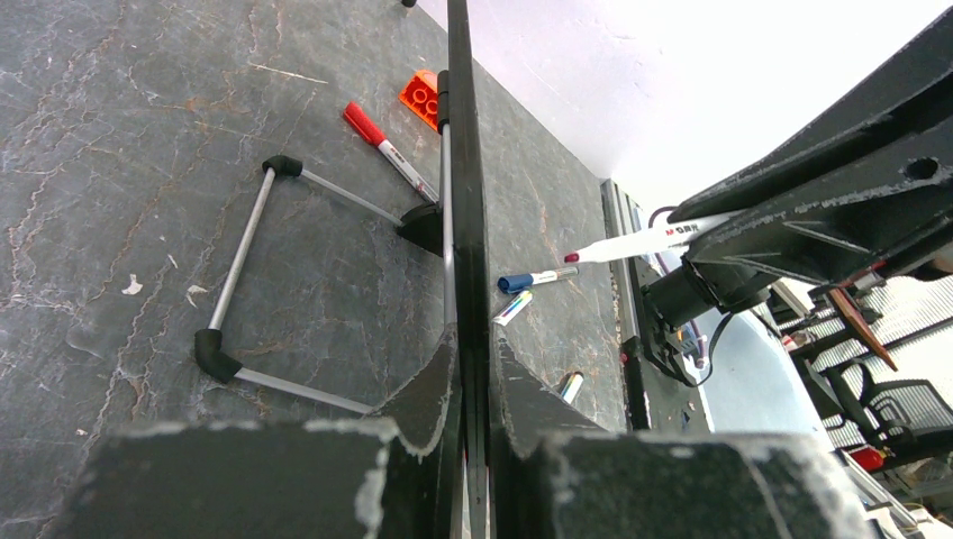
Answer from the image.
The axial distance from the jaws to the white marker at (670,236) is 5.1 cm.
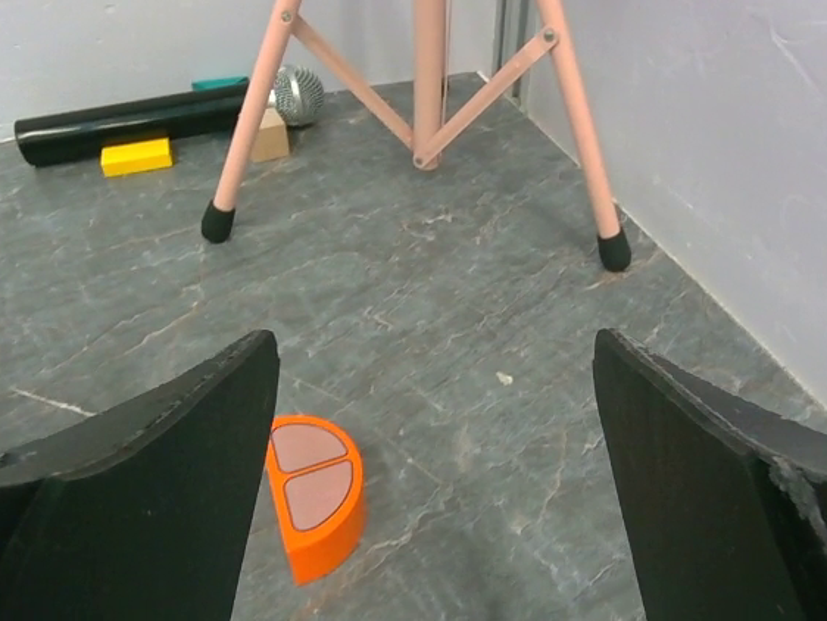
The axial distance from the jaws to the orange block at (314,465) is 2.4 cm.
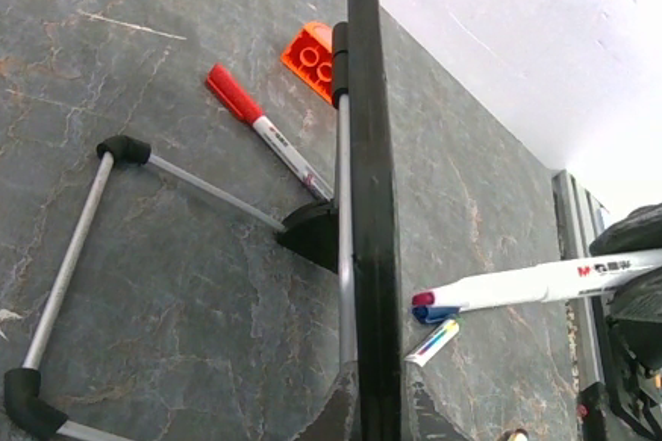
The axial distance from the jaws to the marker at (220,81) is 26.7 cm.
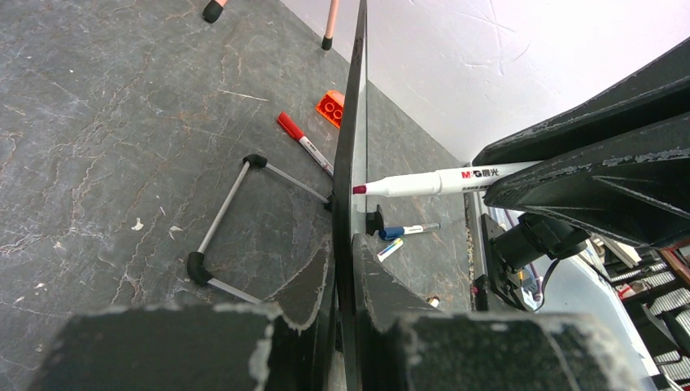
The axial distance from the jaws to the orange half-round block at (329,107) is 35.2 cm.
